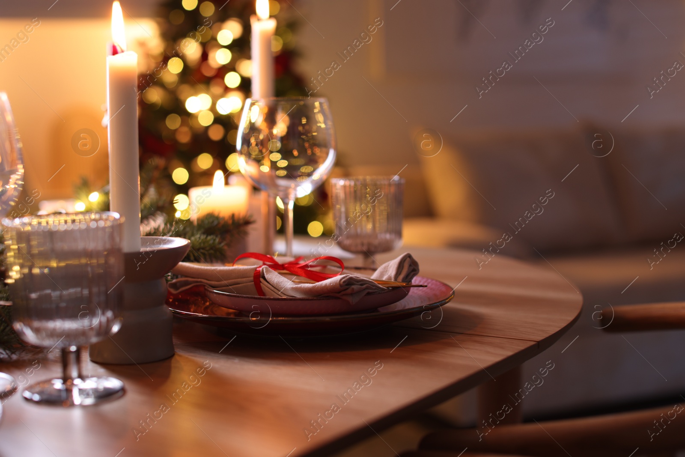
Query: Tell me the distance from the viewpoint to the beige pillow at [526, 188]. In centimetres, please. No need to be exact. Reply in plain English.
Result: 232 centimetres.
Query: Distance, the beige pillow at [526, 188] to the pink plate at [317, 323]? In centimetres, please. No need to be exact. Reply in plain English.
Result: 154 centimetres
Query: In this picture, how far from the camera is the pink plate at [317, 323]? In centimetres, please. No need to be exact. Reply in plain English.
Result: That's 86 centimetres.
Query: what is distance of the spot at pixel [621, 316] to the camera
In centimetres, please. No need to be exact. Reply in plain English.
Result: About 110 centimetres from the camera.
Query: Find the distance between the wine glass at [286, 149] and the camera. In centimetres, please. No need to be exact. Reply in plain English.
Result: Around 105 centimetres.
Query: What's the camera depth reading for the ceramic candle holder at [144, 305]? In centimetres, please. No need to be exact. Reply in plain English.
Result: The ceramic candle holder at [144, 305] sits about 83 centimetres away.
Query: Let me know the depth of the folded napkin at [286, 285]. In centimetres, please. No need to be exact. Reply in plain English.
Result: The depth is 89 centimetres.
